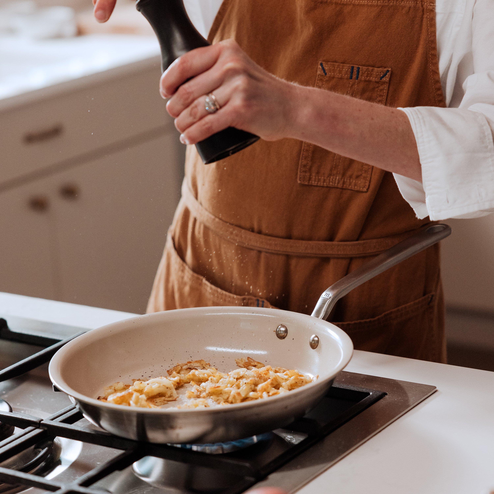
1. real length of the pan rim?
9.9 inches
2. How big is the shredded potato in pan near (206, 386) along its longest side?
7.1 inches
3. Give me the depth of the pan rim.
32.5 inches
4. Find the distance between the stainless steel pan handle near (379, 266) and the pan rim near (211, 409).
12.4 inches
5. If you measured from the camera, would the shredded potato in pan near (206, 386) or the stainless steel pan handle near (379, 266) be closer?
the shredded potato in pan
